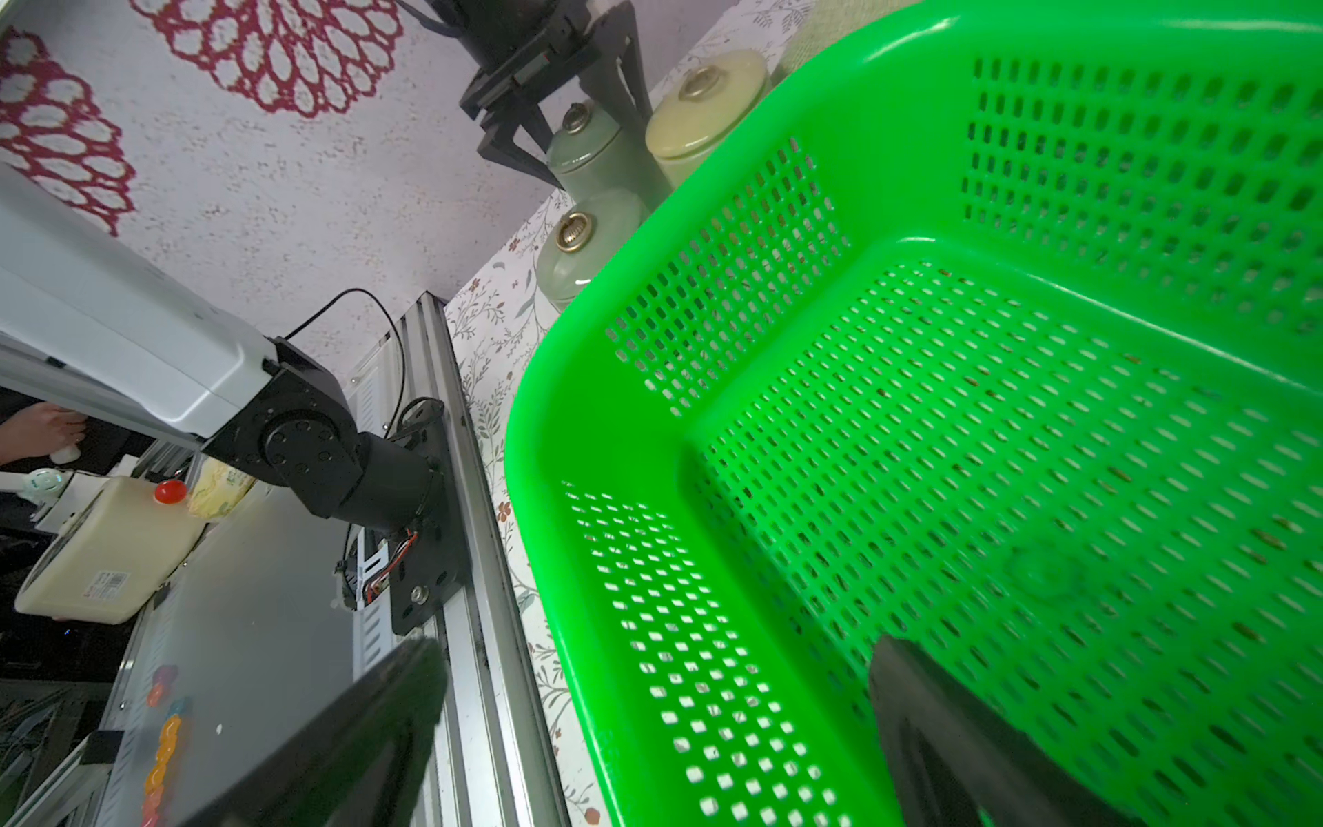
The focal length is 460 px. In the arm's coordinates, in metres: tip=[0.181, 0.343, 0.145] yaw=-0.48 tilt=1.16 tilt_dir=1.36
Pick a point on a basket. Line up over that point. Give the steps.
Basket: pixel (925, 389)
Spot straight below the gripper: (819, 713)
Error right in the picture ≈ 0.074 m
Error up in the picture ≈ 0.121 m
Picture right, in the arm's axes = (cos(yaw), sin(yaw)) = (cos(-0.48), sin(-0.48)) = (0.887, -0.462)
Picture up, in the arm's axes = (-sin(yaw), cos(yaw)) = (0.462, 0.887)
Move = error right × picture right + error up × picture up = 0.074 × (0.887, -0.462) + 0.121 × (0.462, 0.887) = (0.122, 0.073) m
New position = tip + move = (0.181, 0.343) + (0.122, 0.073) = (0.303, 0.416) m
Length of the move = √(0.122² + 0.073²) = 0.142 m
Lined up already (within 0.02 m)? 0.142 ≥ 0.02, so no
